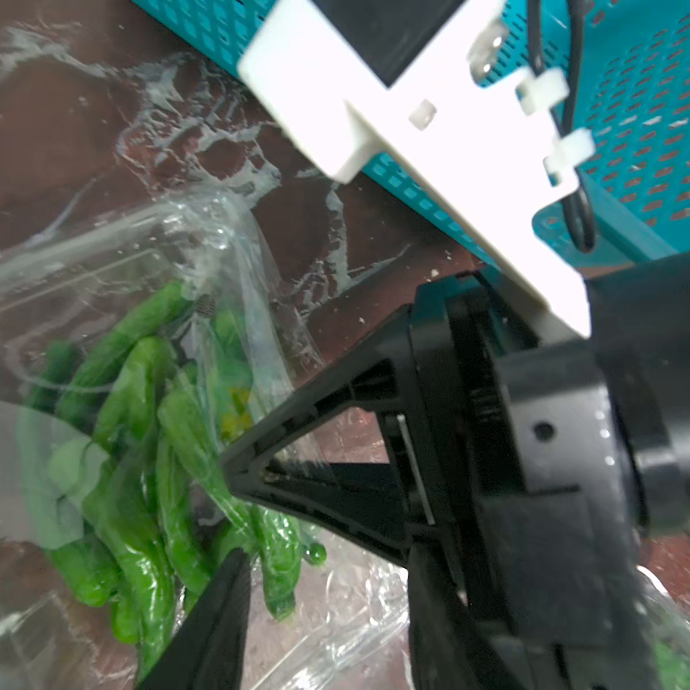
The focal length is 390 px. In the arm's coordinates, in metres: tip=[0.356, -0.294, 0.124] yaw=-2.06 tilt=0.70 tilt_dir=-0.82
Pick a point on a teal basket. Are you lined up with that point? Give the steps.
Teal basket: pixel (689, 65)
Going straight down, the gripper lands at: (304, 533)
Offset right in the picture ≈ 0.221 m
Offset up in the picture ≈ 0.216 m
Picture right, in the arm's axes = (cos(yaw), sin(yaw)) = (cos(-2.06), sin(-2.06)) = (-0.470, -0.883)
Picture up, in the arm's axes = (-sin(yaw), cos(yaw)) = (0.883, -0.470)
Move = offset right × picture right + offset up × picture up = 0.221 × (-0.470, -0.883) + 0.216 × (0.883, -0.470) = (0.087, -0.297) m
New position = tip + move = (0.356, -0.294) + (0.087, -0.297) = (0.443, -0.591) m
Distance to move = √(0.087² + (-0.297)²) = 0.309 m
Lined up (within 0.02 m)? 0.309 ≥ 0.02, so no
